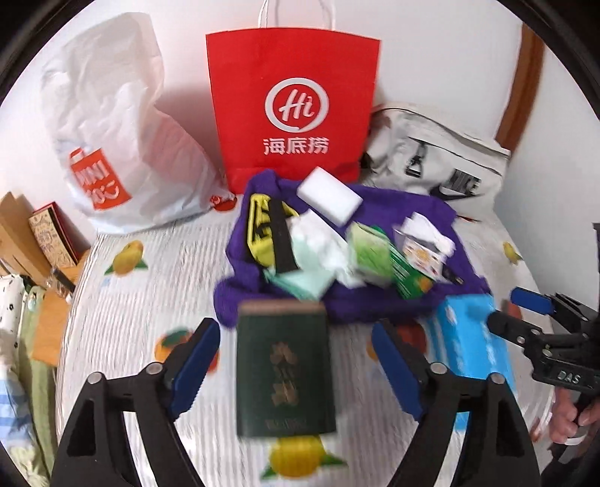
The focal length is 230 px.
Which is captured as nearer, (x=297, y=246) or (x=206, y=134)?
(x=297, y=246)

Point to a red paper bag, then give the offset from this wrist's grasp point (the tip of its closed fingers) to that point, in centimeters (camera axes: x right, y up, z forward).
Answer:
(293, 101), offset (-0.4, 24.8, 12.6)

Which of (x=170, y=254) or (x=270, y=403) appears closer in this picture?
(x=270, y=403)

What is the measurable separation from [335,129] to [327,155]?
0.155ft

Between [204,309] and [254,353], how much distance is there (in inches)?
4.48

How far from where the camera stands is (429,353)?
23.5cm

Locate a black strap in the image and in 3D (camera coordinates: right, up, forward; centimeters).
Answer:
(280, 240), at (-1.8, 2.3, 26.5)

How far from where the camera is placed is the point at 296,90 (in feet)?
0.794

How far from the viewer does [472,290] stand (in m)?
0.255

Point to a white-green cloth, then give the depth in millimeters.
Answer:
(309, 254), 252 millimeters

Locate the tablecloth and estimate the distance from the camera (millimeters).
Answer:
(150, 285), 268 millimeters

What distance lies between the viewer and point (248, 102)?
0.822 ft

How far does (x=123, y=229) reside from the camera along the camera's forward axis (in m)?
0.302

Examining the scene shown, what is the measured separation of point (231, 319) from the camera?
0.745 feet

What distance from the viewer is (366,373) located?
222mm

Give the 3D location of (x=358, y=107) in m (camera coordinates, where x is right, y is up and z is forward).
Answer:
(0.089, 0.221, 0.271)

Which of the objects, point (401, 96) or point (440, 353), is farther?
point (401, 96)

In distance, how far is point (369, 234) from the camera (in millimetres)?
275

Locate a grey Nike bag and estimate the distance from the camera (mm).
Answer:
(439, 157), 311 mm

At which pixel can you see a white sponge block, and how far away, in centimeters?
(330,195), 31.3 centimeters

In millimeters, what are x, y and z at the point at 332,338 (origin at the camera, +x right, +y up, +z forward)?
(40, -87, 245)

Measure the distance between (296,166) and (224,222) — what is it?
0.143 m

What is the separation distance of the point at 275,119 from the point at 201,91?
172 millimetres
